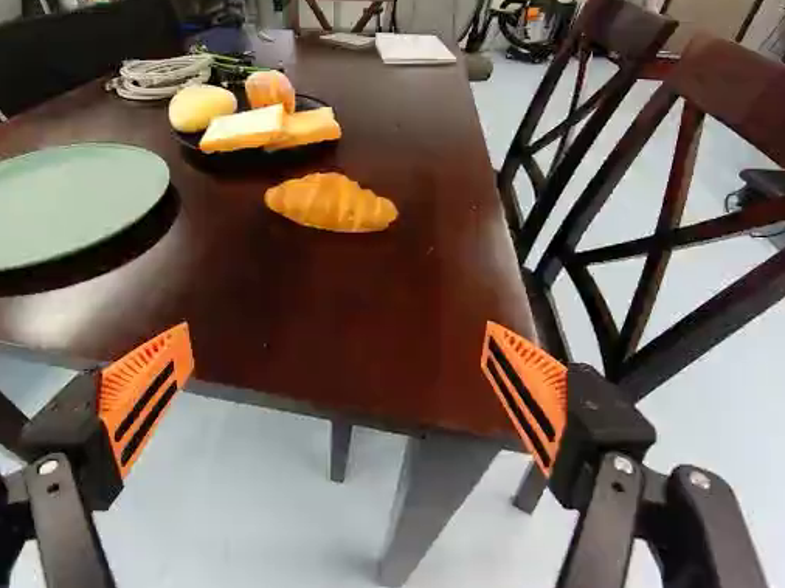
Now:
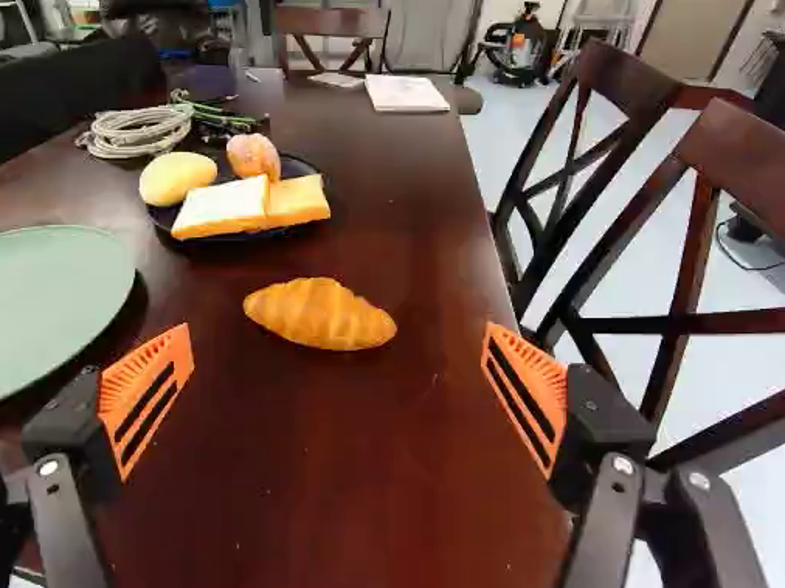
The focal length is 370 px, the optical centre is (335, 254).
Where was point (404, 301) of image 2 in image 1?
[405, 199]
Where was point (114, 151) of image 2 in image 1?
[142, 92]
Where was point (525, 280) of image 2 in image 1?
[526, 227]
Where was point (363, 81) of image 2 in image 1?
[373, 39]
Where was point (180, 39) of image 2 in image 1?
[193, 14]
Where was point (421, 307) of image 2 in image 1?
[420, 206]
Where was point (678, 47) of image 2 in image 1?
[698, 21]
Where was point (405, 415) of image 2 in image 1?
[403, 274]
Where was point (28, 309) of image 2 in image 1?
[79, 202]
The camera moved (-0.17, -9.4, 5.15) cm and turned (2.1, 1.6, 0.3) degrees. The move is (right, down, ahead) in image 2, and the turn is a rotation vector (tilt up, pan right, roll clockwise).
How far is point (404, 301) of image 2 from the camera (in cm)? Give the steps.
In image 1: (405, 199)
Lens distortion: small
With the camera's turn undone = (405, 199) rotated by (-2.1, -1.6, -0.3) degrees = (394, 213)
Disparity in y = 213 - 301 = -88 px
Pixels from centre = 213 - 254 = -41 px
Depth = (focal length · move down - pixels from centre · move ahead) / disparity = (370 · (-9.4) - (-41) · 5.15) / (-88) = (-3478 - (-211.15)) / (-88) = -3266.85 / (-88) = 37.1 cm
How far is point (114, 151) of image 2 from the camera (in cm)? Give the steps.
In image 1: (142, 92)
Lens distortion: small
With the camera's turn undone = (142, 92) rotated by (-2.1, -1.6, -0.3) degrees = (131, 107)
Disparity in y = 107 - 151 = -44 px
Pixels from centre = 107 - 254 = -147 px
Depth = (focal length · move down - pixels from centre · move ahead) / disparity = (370 · (-9.4) - (-147) · 5.15) / (-44) = (-3478 - (-757.05)) / (-44) = -2720.95 / (-44) = 61.8 cm
